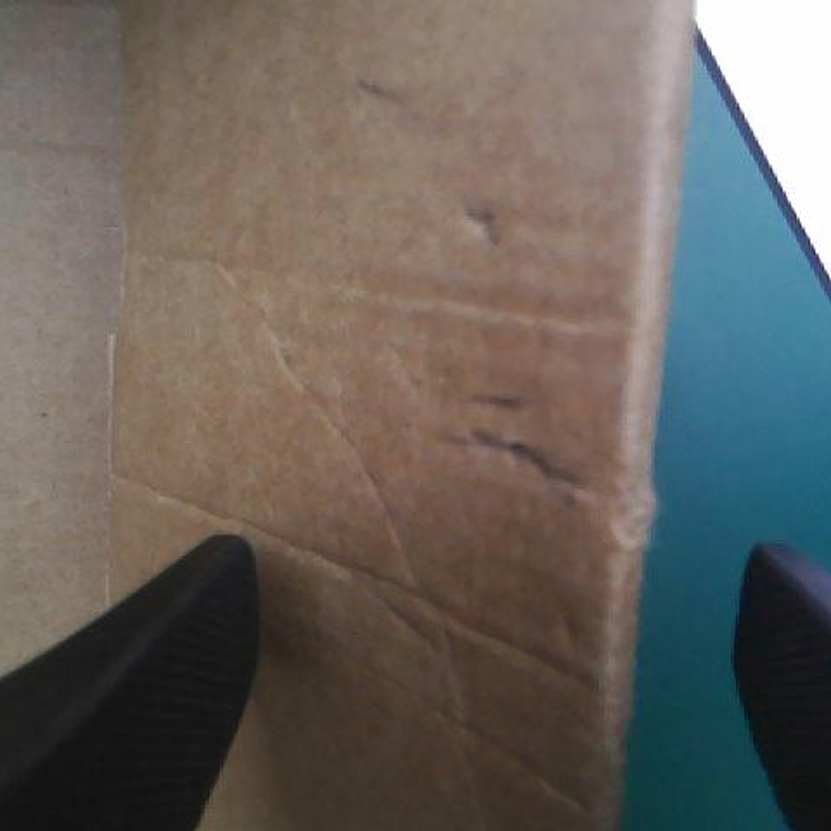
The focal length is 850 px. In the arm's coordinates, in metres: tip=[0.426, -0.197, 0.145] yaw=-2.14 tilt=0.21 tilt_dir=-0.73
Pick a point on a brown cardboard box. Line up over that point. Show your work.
Brown cardboard box: at (390, 347)
Where the gripper would land: (499, 600)
Offset right in the image: about -0.016 m
Offset up in the image: about 0.037 m
Image right, in the arm's axes = (cos(yaw), sin(yaw)) = (cos(-2.14), sin(-2.14)) = (-0.539, -0.842)
Image up, in the arm's axes = (-sin(yaw), cos(yaw)) = (0.842, -0.539)
Move = offset right * image right + offset up * image up = -0.016 * (-0.539, -0.842) + 0.037 * (0.842, -0.539) = (0.040, -0.006) m
Target = tip + move = (0.426, -0.197) + (0.040, -0.006) = (0.466, -0.203) m
Length of the move = sqrt(0.040^2 + (-0.006)^2) = 0.040 m
Lined up to begin with (within 0.02 m)? 0.040 >= 0.02, so no
